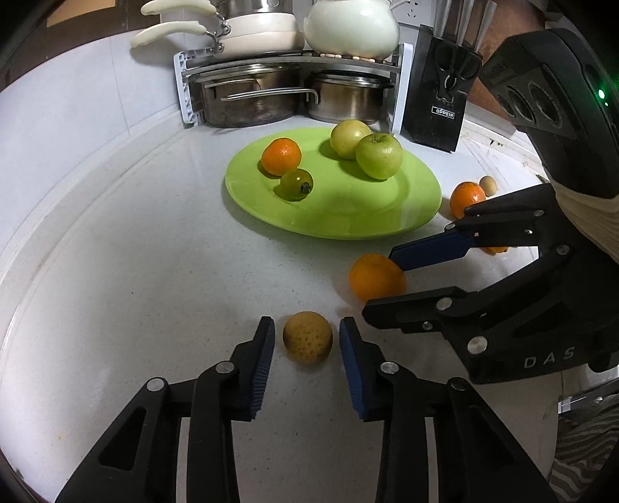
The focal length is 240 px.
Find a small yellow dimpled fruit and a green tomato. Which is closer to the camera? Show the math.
Small yellow dimpled fruit: at (307, 336), depth ≈ 11.0 cm
Green tomato: at (296, 185), depth ≈ 18.9 cm
Comparison: 11.0 < 18.9
Closer: small yellow dimpled fruit
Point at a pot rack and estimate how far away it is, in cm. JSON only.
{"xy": [296, 58], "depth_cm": 25.4}
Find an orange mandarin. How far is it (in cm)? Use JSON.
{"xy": [281, 156], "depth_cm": 20.8}
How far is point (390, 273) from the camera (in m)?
0.13
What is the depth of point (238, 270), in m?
0.16
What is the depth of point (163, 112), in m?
0.32
